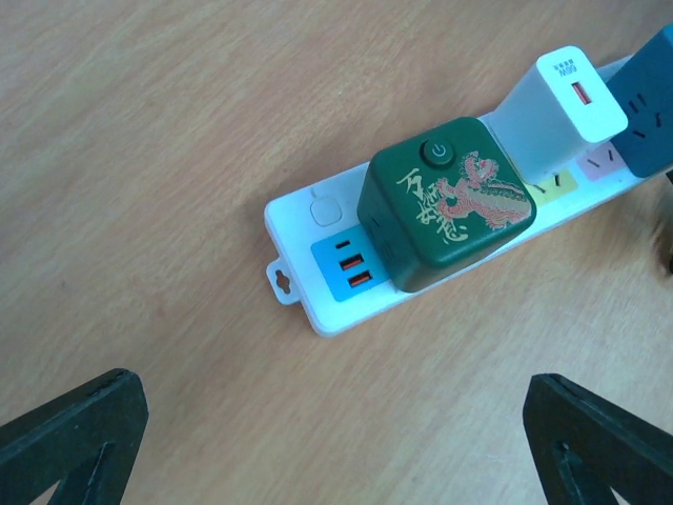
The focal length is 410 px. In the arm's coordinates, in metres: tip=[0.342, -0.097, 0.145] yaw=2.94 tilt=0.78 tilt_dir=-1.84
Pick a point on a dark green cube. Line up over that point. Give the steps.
Dark green cube: pixel (445, 199)
Where the gripper would land: (320, 392)
Gap right in the picture: about 0.046 m
Gap up in the picture: about 0.075 m
Picture right, in the arm's axes = (cos(yaw), sin(yaw)) = (cos(2.94), sin(2.94)) = (-0.980, 0.200)
Picture up, in the arm's axes = (-sin(yaw), cos(yaw)) = (-0.200, -0.980)
Move = gap right * picture right + gap up * picture up = 0.046 * (-0.980, 0.200) + 0.075 * (-0.200, -0.980) = (-0.060, -0.064) m
Goal = tip + move = (0.342, -0.097) + (-0.060, -0.064) = (0.282, -0.161) m
Distance to move = sqrt((-0.060)^2 + (-0.064)^2) = 0.088 m
Lined up already (within 0.02 m)? 0.088 >= 0.02, so no
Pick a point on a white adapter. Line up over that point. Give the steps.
White adapter: pixel (562, 107)
Where the gripper would land: (320, 392)
Gap right in the picture: about 0.109 m
Gap up in the picture: about 0.129 m
Picture right, in the arm's axes = (cos(yaw), sin(yaw)) = (cos(2.94), sin(2.94)) = (-0.980, 0.200)
Picture up, in the arm's axes = (-sin(yaw), cos(yaw)) = (-0.200, -0.980)
Move = gap right * picture right + gap up * picture up = 0.109 * (-0.980, 0.200) + 0.129 * (-0.200, -0.980) = (-0.133, -0.105) m
Goal = tip + move = (0.342, -0.097) + (-0.133, -0.105) = (0.209, -0.202) m
Distance to move = sqrt((-0.133)^2 + (-0.105)^2) = 0.169 m
Lined up already (within 0.02 m)? 0.169 >= 0.02, so no
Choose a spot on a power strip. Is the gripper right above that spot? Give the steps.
Power strip: pixel (596, 178)
Where the gripper would land: (320, 392)
Gap right in the picture: about 0.161 m
Gap up in the picture: about 0.122 m
Picture right, in the arm's axes = (cos(yaw), sin(yaw)) = (cos(2.94), sin(2.94)) = (-0.980, 0.200)
Picture up, in the arm's axes = (-sin(yaw), cos(yaw)) = (-0.200, -0.980)
Move = gap right * picture right + gap up * picture up = 0.161 * (-0.980, 0.200) + 0.122 * (-0.200, -0.980) = (-0.182, -0.087) m
Goal = tip + move = (0.342, -0.097) + (-0.182, -0.087) = (0.160, -0.184) m
Distance to move = sqrt((-0.182)^2 + (-0.087)^2) = 0.202 m
Lined up (within 0.02 m)? 0.202 >= 0.02, so no
